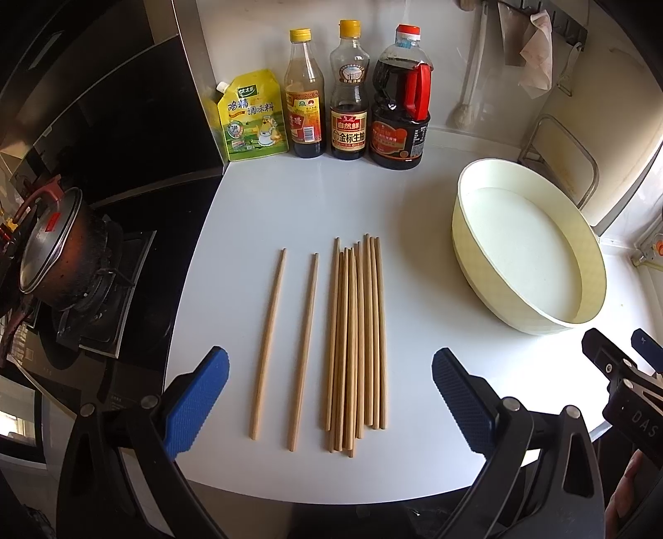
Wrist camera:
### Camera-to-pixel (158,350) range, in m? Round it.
0.28 meters.

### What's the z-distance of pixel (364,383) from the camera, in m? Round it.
0.25 meters.

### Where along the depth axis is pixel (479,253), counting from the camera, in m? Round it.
0.24 meters.

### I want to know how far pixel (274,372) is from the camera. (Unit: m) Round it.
0.27 meters.

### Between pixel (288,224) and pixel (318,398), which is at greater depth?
Pixel (288,224).

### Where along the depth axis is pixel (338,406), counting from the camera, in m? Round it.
0.24 meters.

